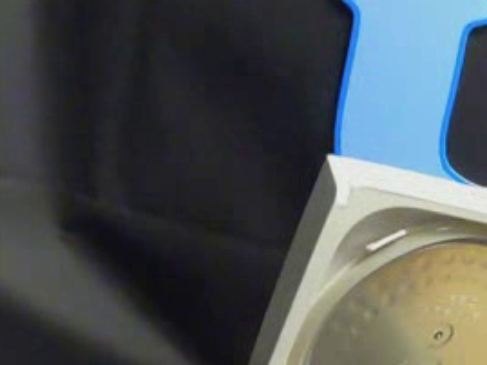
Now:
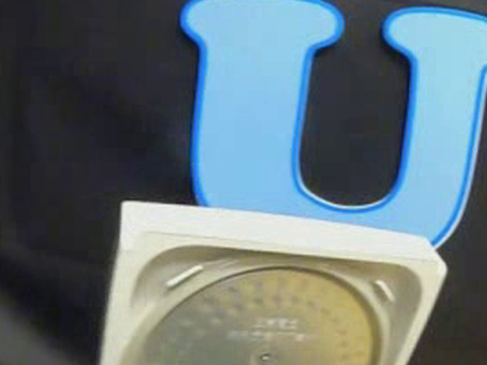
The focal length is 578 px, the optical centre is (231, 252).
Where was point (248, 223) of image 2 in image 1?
[454, 190]
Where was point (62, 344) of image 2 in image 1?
[157, 315]
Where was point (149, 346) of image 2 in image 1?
[333, 314]
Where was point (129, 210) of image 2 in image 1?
[338, 164]
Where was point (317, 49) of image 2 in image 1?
[475, 27]
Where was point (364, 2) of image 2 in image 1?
out of view
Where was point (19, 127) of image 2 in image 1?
[141, 82]
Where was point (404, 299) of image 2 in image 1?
out of view
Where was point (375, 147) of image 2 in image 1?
out of view
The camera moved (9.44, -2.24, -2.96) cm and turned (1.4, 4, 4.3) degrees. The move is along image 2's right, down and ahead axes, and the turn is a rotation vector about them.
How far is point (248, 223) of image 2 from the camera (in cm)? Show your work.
Match in image 1: (454, 190)
Lens distortion: too large to triangulate
Estimated depth ≈ 36.8 cm
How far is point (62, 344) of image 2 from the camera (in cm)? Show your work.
Match in image 1: (157, 315)
Lens distortion: too large to triangulate
Estimated depth ≈ 74.1 cm
